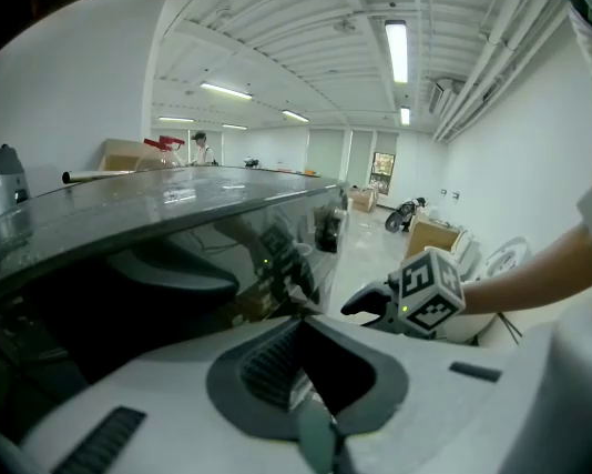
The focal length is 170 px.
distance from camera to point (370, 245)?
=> Looks like 260.6 centimeters.
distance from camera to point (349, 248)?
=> Looks like 248.6 centimeters.
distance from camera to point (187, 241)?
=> Looks like 7.0 centimeters.
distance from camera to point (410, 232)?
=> Looks like 221.6 centimeters.
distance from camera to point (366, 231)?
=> Looks like 315.6 centimeters.
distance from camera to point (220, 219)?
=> Looks like 8.3 centimeters.
